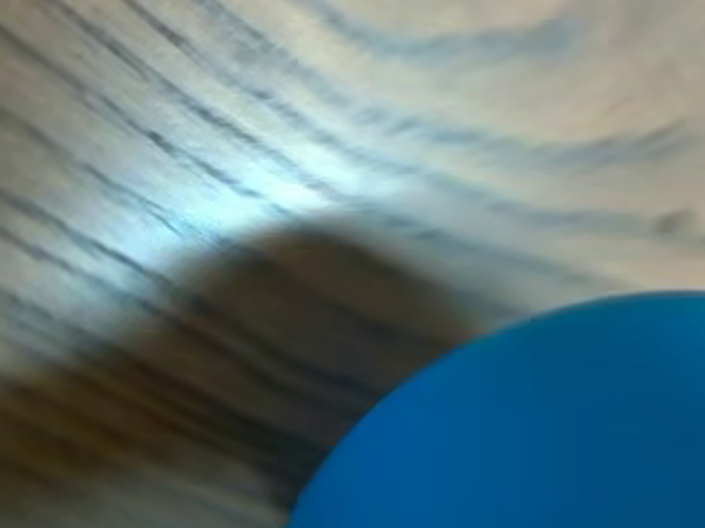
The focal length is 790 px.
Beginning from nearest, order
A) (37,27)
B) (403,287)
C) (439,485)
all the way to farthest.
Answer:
(439,485), (37,27), (403,287)

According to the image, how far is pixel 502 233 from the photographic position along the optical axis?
0.13m

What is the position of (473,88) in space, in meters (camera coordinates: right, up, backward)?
(0.019, 0.027, -0.125)

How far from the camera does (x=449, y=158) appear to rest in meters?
0.12

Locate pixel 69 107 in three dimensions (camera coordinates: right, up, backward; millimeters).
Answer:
(-37, 20, -102)

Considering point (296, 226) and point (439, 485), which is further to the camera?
point (296, 226)

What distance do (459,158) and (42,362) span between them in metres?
0.07

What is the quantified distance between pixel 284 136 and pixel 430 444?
5.6 cm

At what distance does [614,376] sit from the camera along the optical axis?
2.85 inches

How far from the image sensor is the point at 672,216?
14.4 centimetres

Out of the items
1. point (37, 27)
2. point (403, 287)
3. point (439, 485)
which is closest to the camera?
point (439, 485)

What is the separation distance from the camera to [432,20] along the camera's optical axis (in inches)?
4.79

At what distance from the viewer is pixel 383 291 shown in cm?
12.2

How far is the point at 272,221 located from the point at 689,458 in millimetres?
68

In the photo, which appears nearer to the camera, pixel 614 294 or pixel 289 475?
pixel 289 475

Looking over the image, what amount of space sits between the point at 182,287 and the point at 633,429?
65 mm

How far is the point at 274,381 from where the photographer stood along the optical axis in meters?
0.12

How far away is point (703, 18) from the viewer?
0.468 ft

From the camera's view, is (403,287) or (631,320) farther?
(403,287)

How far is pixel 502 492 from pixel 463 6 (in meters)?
0.08

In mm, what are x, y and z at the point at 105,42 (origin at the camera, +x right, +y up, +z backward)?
(-33, 29, -103)

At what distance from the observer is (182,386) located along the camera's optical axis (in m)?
0.11
